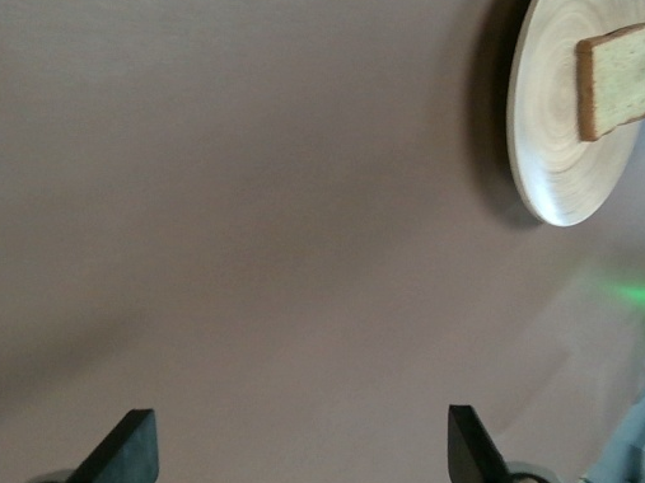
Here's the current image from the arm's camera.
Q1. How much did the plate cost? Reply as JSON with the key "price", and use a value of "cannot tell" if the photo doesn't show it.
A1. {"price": "cannot tell"}

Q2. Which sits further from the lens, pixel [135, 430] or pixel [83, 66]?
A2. Pixel [83, 66]

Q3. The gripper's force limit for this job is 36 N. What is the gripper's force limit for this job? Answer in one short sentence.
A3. The gripper's force limit is 36 N.

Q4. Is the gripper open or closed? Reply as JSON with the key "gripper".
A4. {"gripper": "open"}

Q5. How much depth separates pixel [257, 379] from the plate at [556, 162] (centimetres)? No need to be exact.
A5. 17 cm

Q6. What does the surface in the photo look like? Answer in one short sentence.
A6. It is a plain, smooth, brownish-grey surface.

